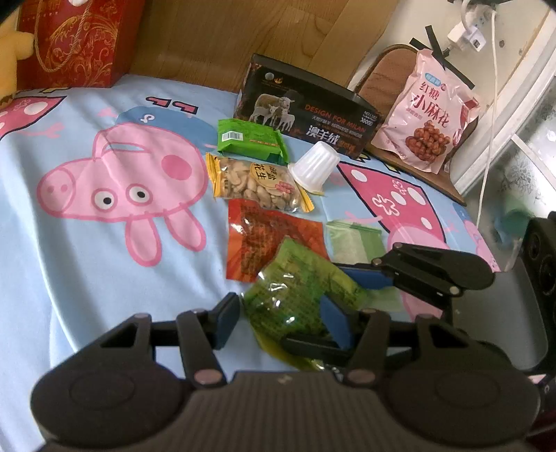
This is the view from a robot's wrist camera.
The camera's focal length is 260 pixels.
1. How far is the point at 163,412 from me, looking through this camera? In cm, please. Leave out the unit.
4.4
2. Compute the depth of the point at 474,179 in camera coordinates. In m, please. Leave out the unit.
0.587
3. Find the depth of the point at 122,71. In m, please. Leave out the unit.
0.296
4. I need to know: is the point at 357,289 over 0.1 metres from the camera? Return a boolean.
true
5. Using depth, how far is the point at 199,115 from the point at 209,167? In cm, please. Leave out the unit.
13.1
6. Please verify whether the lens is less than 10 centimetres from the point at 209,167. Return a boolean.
false
